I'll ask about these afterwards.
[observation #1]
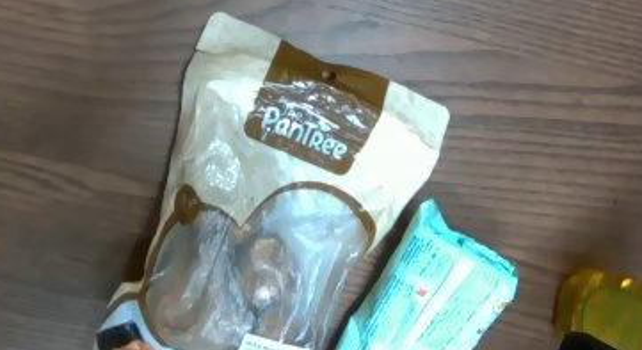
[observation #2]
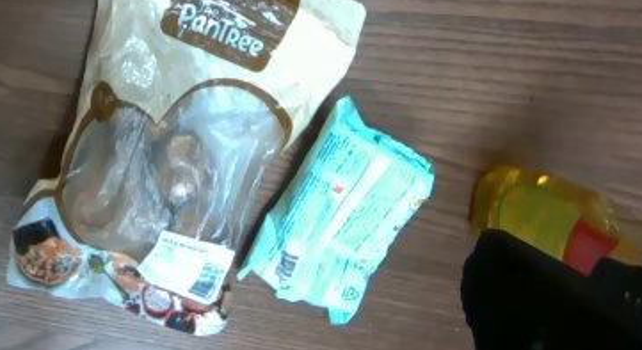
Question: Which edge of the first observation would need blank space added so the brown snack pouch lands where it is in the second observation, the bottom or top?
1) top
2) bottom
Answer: 2) bottom

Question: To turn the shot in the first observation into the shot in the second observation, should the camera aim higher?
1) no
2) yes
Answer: 1) no

